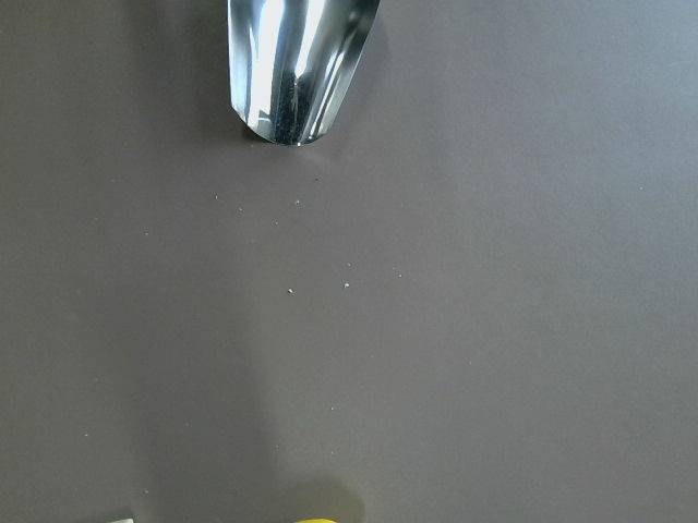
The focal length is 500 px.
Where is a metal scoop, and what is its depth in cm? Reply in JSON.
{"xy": [295, 48], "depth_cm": 33.5}
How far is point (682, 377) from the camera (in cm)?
36.6
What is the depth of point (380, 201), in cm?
35.8
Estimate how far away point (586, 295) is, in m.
0.364
